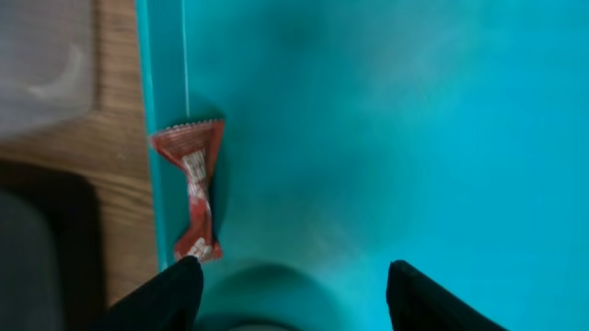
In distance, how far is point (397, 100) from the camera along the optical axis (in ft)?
0.500

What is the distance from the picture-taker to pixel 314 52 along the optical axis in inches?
5.87

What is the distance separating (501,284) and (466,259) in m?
0.029

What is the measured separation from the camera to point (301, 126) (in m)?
0.161

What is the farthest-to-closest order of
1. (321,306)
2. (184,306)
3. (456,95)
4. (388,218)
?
(321,306) > (388,218) > (456,95) > (184,306)

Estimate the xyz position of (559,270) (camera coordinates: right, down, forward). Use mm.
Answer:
(154, 61, 173)

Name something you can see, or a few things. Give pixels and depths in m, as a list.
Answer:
- little red wrapper [192, 192]: 0.158 m

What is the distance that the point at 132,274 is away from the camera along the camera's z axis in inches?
7.92

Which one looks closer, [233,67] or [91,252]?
[233,67]

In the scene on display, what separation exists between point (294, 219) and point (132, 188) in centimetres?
10.1

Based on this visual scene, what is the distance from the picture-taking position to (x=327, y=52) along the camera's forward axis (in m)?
0.149

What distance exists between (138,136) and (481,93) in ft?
0.610

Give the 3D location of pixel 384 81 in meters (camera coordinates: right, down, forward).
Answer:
(0.044, -0.043, 0.150)

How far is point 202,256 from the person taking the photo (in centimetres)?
17.7

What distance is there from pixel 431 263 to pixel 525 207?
0.197 ft

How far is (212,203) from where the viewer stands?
0.179 m

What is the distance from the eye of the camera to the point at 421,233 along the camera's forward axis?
6.82 inches

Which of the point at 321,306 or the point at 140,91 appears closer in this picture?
the point at 140,91
